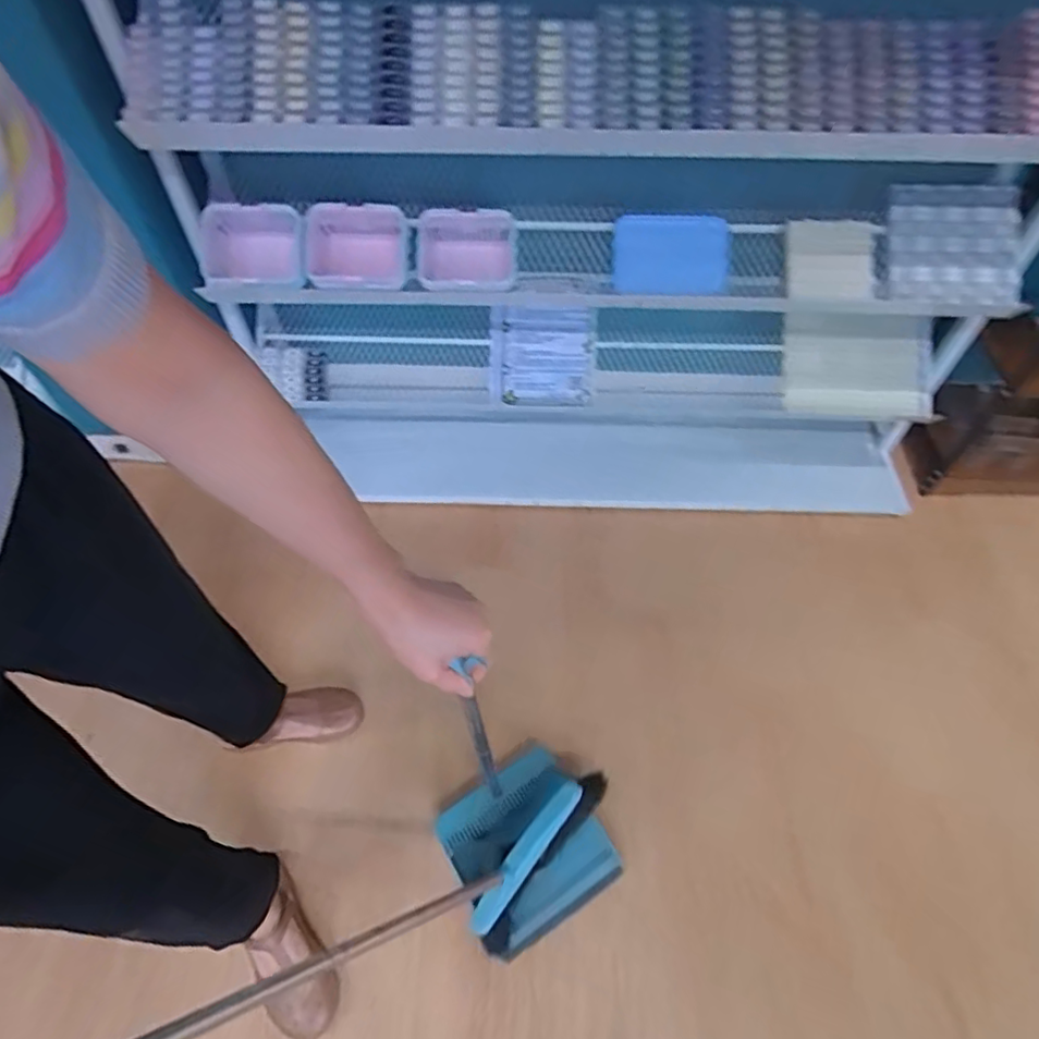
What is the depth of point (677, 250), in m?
1.155
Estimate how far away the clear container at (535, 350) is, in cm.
135.2
